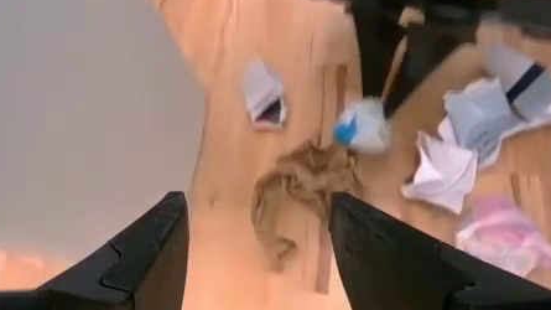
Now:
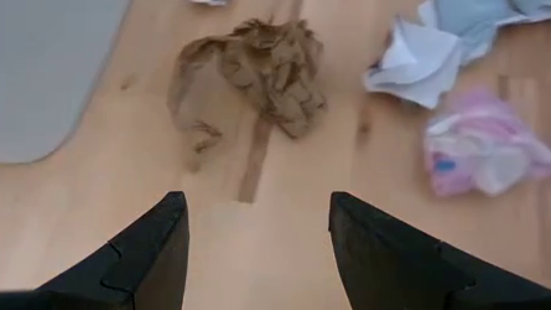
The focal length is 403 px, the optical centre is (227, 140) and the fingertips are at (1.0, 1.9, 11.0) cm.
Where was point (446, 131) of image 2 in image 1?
[472, 236]
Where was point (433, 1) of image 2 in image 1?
[449, 120]
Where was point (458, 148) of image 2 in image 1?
[482, 251]
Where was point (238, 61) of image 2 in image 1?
[301, 182]
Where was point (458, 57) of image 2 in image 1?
[474, 168]
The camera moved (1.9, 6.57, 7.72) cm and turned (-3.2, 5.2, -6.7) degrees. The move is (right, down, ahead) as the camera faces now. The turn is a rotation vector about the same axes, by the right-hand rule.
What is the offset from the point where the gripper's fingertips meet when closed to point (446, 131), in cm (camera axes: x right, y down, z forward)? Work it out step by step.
In image 1: (472, 236)
Lens distortion: small
Corrected for the turn = (472, 236) rotated by (3.2, -5.2, 6.7) degrees = (411, 233)
Parallax in y = 233 − 131 = 102 px
Pixels from centre = 233 − 140 = 93 px
Depth = (focal length × move down − pixels from centre × move ahead) / parallax = (403 × 6.57 − 93 × 7.72) / 102 = (2647.71 − 717.96) / 102 = 1929.75 / 102 = 18.9 cm
Right of the camera = (x − centre x) × depth / focal length = (446 − 227) × 18.9 / 403 = 10.3 cm
Down from the camera = (y − centre y) × depth / focal length = (131 − 140) × 18.9 / 403 = -0.4 cm
Offset = (right, down, depth) − fingertips = (10.3, -0.4, 18.9) − (1.0, 1.9, 11.0) = (9.3, -2.3, 7.9) cm
Between the fingers? no
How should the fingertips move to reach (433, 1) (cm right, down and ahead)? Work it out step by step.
In image 1: (449, 120)
Lens distortion: small
Corrected for the turn = (449, 120) rotated by (3.2, -5.2, 6.7) degrees = (406, 122)
Parallax in y = 122 − 1 = 121 px
Pixels from centre = 122 − 140 = -18 px
Depth = (focal length × move down − pixels from centre × move ahead) / parallax = (403 × 6.57 − (-18) × 7.72) / 121 = (2647.71 − (-138.96)) / 121 = 2786.67 / 121 = 23.0 cm
Right of the camera ≈ 11.9 cm
Down from the camera ≈ -8.0 cm
Offset = (right, down, depth) − fingertips = (11.9, -8.0, 23.0) − (1.0, 1.9, 11.0) = (10.9, -9.9, 12.0) cm
Between the fingers? no
